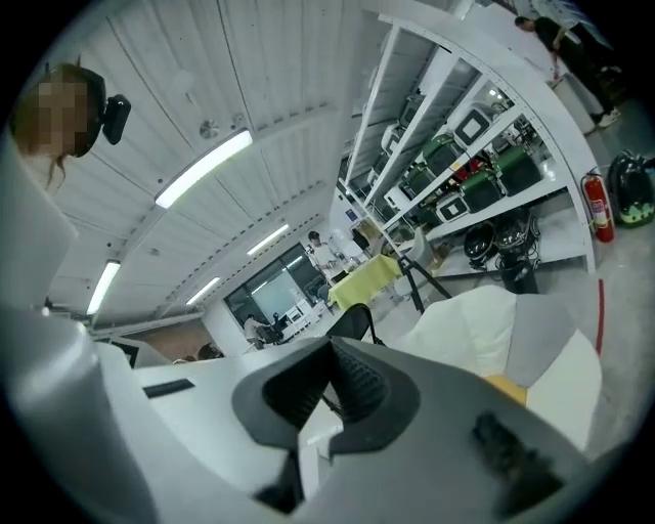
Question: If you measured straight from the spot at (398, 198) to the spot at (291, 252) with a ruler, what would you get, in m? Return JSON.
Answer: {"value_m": 4.12}

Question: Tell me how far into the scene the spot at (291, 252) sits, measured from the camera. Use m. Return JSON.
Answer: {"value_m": 5.06}

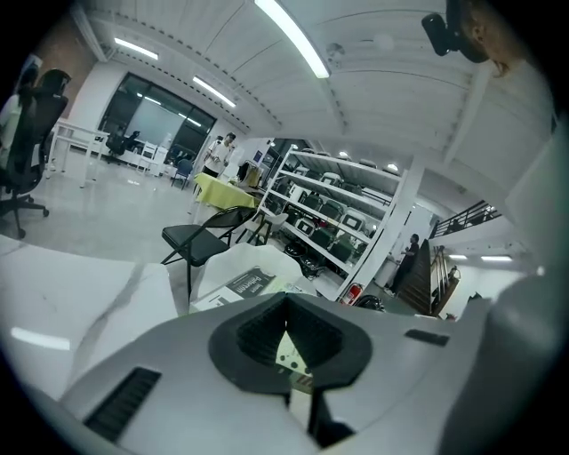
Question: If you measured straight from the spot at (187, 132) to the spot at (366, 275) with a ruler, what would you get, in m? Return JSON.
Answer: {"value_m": 6.11}

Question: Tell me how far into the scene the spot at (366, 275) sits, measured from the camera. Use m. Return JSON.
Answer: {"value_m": 1.70}

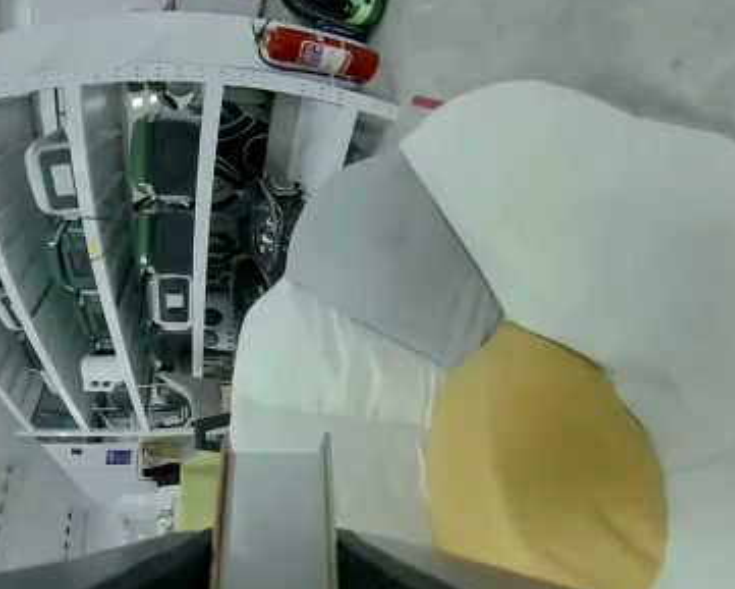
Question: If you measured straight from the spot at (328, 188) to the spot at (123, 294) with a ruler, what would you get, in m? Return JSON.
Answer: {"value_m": 1.30}

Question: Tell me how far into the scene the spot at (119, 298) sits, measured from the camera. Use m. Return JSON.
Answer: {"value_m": 1.11}

